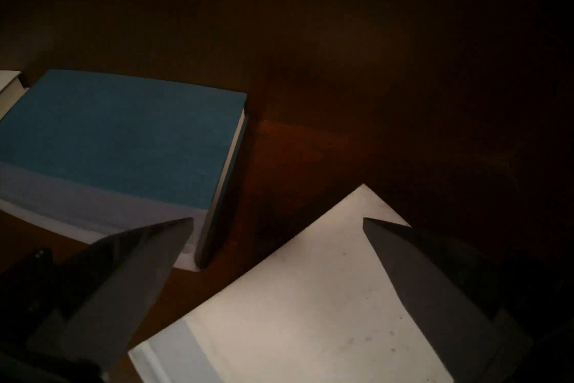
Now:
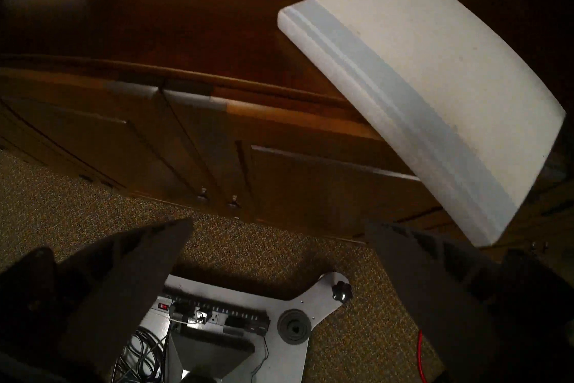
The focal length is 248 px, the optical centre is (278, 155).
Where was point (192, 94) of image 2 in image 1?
out of view
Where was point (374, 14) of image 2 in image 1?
[286, 346]
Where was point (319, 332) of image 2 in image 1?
out of view
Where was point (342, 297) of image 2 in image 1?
out of view
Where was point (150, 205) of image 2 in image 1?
hidden
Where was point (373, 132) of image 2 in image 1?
out of view
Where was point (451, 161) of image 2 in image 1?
out of view
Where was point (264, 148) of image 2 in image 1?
out of view
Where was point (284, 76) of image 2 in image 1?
out of view
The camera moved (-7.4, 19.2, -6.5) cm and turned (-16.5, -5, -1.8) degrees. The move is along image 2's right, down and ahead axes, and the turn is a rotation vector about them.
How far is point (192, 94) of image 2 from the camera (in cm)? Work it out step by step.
Same point in image 1: out of view, so can't triangulate
Depth: about 20.7 cm
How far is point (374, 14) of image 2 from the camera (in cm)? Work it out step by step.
Same point in image 1: (286, 346)
Lens distortion: too large to triangulate
Depth: about 21.2 cm
